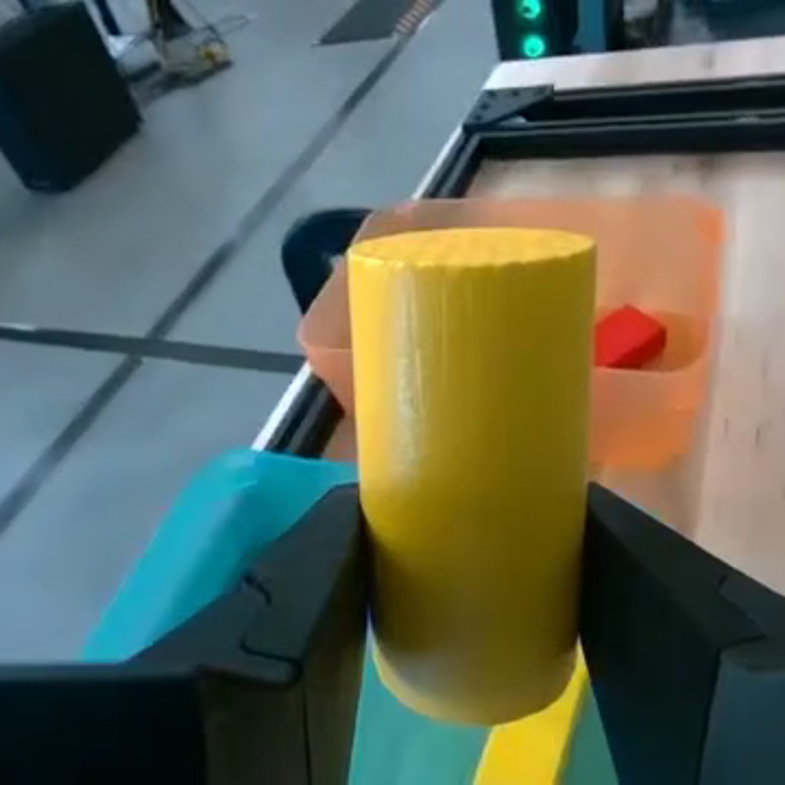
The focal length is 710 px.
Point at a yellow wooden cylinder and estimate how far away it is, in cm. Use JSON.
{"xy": [474, 445], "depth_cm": 8.2}
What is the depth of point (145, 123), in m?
3.29
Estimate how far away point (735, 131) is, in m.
0.47
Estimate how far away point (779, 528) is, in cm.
28.0
